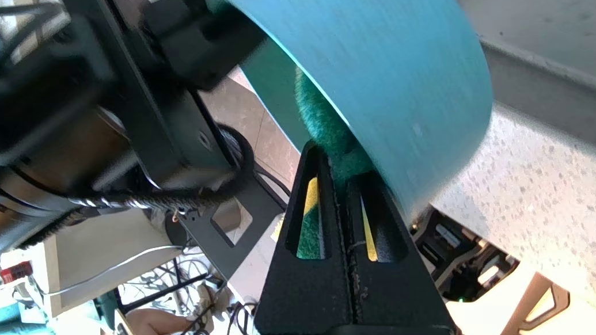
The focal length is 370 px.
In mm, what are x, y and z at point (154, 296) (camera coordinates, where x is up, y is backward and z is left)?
(-738, -2133, 826)

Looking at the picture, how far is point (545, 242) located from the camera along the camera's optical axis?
283 mm

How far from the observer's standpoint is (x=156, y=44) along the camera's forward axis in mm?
142

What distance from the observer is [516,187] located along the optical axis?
0.938ft

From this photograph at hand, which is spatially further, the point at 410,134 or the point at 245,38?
the point at 245,38

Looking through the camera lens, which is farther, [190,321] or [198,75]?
[190,321]

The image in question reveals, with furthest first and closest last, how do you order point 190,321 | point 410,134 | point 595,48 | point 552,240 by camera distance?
point 190,321 > point 595,48 > point 552,240 > point 410,134

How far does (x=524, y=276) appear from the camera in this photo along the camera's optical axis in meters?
0.899

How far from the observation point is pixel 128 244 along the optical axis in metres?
1.701

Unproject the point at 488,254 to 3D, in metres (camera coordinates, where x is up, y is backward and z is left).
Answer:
(-0.253, -1.070, -0.551)

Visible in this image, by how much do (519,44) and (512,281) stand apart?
28.18 inches

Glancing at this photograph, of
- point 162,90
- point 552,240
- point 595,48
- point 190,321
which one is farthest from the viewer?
point 190,321

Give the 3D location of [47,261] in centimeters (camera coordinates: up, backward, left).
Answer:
(-33.0, -130.5, 88.6)

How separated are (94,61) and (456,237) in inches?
41.17

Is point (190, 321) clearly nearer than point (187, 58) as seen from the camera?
No

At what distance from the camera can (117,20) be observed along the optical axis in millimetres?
143

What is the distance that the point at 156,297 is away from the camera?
216.4 cm

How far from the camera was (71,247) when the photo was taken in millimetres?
1485

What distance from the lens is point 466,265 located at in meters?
1.066

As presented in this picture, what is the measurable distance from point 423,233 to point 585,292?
754 millimetres

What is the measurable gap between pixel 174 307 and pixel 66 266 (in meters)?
1.028

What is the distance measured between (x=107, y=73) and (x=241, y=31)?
0.052m
